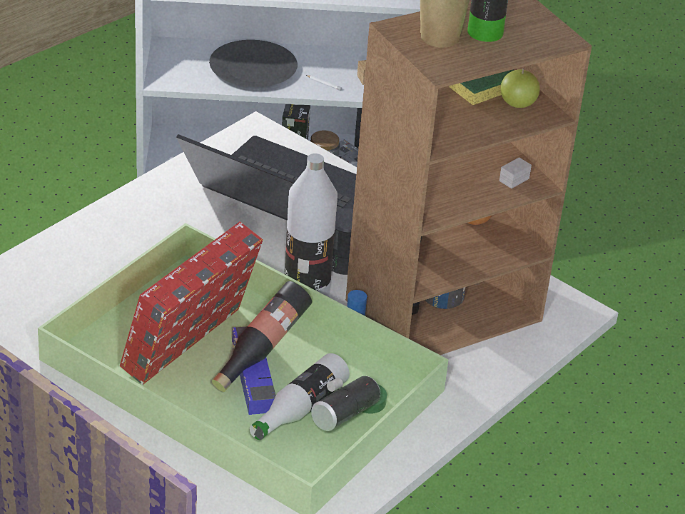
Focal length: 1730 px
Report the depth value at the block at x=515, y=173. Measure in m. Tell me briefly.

Estimated at 3.04 m.

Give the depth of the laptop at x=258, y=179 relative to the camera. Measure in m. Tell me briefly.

Around 3.33 m.

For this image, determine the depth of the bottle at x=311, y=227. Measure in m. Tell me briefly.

About 3.12 m from the camera.

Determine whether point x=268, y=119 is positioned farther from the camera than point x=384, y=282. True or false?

True.

